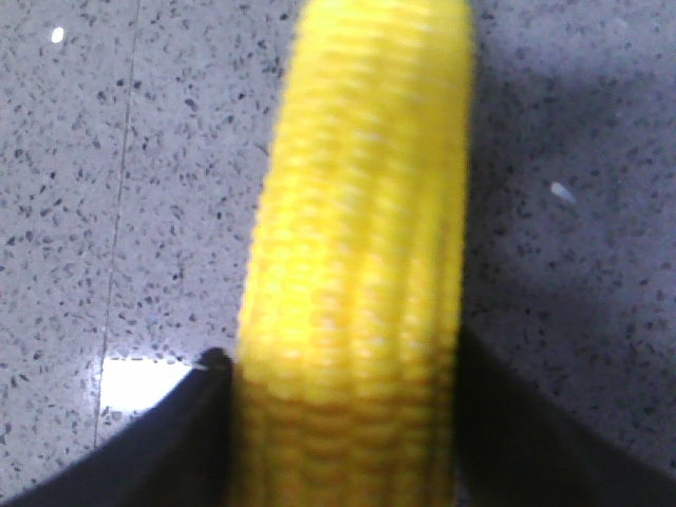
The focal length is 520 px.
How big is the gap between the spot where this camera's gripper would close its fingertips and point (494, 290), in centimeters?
5.2

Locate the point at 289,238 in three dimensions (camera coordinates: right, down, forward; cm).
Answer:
(-0.9, -0.1, 10.5)

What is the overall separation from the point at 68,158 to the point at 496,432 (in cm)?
13.9

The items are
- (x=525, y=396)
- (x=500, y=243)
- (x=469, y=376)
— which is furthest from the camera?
(x=500, y=243)

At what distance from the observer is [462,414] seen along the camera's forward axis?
111 mm

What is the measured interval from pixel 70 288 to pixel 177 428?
85 millimetres

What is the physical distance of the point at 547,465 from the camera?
0.260ft

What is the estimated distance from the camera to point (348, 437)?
3.70 inches

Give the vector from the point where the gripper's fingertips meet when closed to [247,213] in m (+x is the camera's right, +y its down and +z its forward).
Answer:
(-0.028, -0.040, 0.034)

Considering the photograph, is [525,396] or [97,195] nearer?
[525,396]

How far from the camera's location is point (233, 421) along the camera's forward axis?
102 millimetres

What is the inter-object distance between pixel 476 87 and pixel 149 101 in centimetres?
9.6

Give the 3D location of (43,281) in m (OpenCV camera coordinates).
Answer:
(-0.086, 0.012, 0.155)

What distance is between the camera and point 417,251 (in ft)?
0.327

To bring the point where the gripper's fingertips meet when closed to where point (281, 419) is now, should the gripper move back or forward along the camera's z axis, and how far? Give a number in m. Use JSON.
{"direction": "back", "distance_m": 0.021}

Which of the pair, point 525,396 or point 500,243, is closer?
point 525,396

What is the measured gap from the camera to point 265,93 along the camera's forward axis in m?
0.153

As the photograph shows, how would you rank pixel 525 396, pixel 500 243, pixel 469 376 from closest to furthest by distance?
pixel 525 396 < pixel 469 376 < pixel 500 243

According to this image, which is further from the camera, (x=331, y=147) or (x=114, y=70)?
(x=114, y=70)

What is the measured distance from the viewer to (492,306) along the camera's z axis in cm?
14.2

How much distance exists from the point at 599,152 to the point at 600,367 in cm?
5.8

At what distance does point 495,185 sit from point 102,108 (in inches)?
4.62

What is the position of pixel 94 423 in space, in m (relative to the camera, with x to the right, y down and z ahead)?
(-0.069, 0.052, 0.150)

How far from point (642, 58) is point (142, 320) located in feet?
0.519

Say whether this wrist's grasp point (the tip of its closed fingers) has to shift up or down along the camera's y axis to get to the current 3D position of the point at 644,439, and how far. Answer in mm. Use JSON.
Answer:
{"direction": "down", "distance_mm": 20}

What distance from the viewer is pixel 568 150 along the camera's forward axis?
144 millimetres

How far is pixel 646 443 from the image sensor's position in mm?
136
